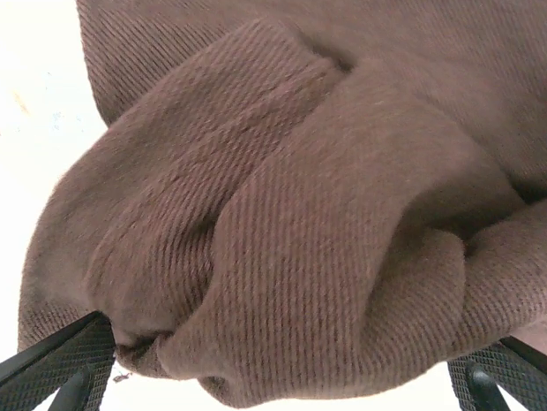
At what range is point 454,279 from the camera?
78 mm

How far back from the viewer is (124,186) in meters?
0.095

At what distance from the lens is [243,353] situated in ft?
0.242

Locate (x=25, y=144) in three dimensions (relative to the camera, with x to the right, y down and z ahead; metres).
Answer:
(-0.093, -0.023, 0.129)

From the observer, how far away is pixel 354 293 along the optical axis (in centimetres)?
7.4

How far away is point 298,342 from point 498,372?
0.140 ft

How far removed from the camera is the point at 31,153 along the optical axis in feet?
0.425

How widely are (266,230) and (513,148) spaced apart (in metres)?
0.091

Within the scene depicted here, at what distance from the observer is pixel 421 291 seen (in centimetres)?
7.8

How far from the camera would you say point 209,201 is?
8.6 centimetres

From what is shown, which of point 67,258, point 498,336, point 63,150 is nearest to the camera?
point 498,336

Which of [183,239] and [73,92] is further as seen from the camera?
[73,92]

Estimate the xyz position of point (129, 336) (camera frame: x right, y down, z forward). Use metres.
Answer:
(-0.040, 0.036, 0.094)

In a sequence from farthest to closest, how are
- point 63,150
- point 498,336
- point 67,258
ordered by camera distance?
point 63,150 > point 67,258 > point 498,336

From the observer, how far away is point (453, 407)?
163 millimetres

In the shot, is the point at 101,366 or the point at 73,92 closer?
the point at 101,366

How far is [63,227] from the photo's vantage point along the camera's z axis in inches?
3.83

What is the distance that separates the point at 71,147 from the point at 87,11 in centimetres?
4.7

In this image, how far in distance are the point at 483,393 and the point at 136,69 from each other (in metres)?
0.127

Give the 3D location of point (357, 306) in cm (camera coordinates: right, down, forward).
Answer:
(1.8, 2.1, 7.3)

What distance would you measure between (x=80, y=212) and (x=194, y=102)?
0.146 ft

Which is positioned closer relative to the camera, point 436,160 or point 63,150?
point 436,160
